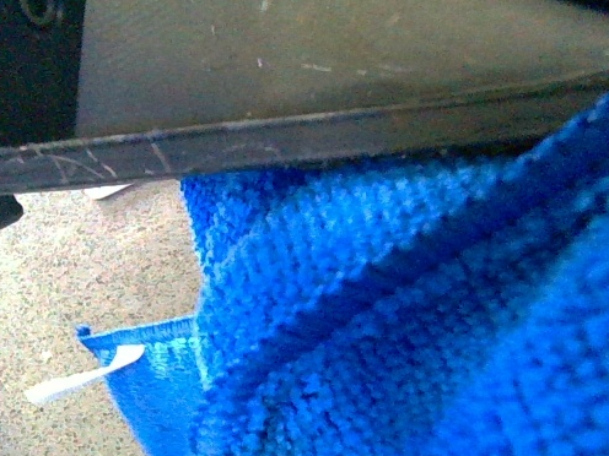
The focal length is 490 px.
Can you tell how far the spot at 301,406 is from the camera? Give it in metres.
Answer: approximately 0.064 metres
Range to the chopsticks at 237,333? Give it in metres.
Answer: no chopsticks visible
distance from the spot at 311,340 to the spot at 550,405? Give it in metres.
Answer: approximately 0.028 metres
